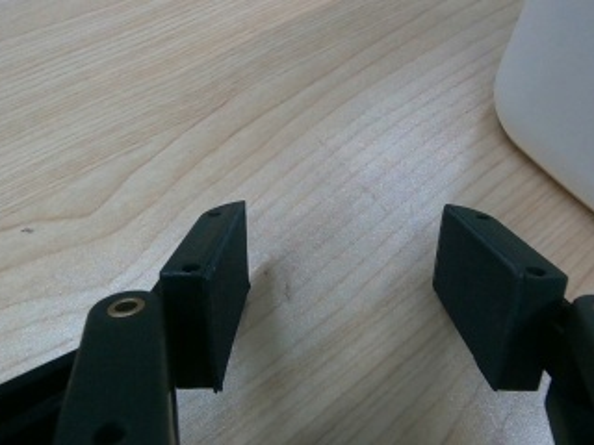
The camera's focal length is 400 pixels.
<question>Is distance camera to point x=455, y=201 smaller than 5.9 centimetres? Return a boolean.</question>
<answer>false</answer>
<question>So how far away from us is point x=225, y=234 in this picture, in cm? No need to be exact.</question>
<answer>8 centimetres</answer>
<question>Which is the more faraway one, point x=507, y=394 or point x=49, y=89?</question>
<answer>point x=49, y=89</answer>
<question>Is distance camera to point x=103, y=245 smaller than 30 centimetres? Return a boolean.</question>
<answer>true</answer>
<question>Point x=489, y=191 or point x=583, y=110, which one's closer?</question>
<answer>point x=583, y=110</answer>
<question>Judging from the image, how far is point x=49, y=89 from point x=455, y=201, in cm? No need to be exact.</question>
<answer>15 centimetres</answer>
